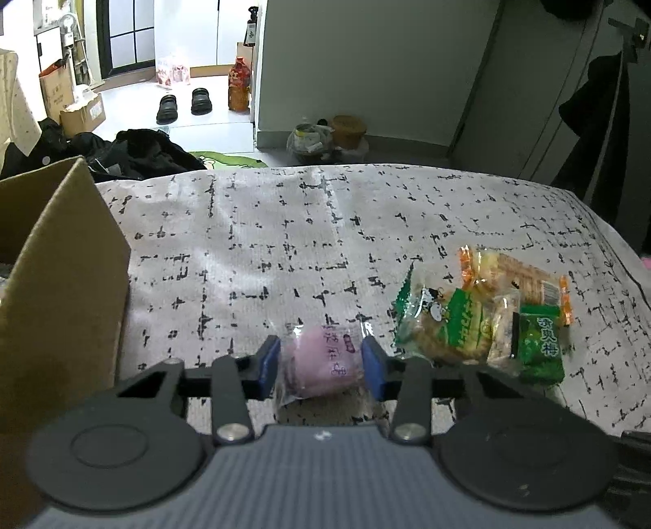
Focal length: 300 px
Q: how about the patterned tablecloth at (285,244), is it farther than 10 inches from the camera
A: No.
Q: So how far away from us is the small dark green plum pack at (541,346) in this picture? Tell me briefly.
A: Roughly 6.0 inches from the viewpoint.
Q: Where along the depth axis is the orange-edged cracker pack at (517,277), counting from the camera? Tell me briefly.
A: 7.5 inches or so.
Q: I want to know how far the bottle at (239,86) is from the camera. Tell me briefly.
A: The bottle at (239,86) sits about 50.1 inches away.
